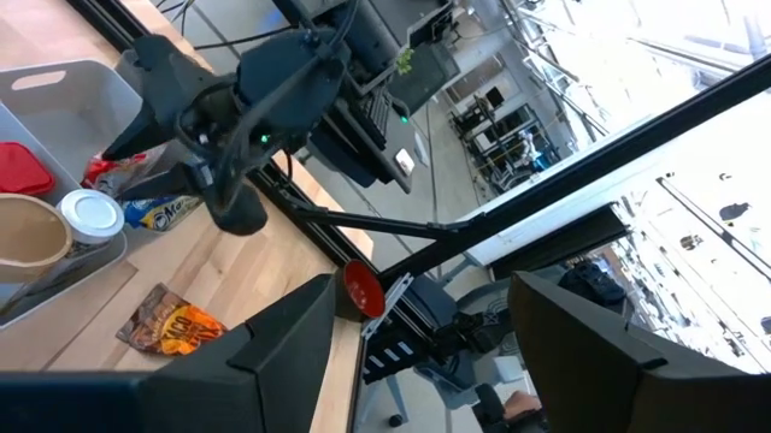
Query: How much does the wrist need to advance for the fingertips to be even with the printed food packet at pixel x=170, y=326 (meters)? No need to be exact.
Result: 0.26
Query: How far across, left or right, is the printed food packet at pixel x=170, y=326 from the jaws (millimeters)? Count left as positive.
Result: 252
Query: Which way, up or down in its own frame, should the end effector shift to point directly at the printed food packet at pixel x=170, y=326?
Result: down
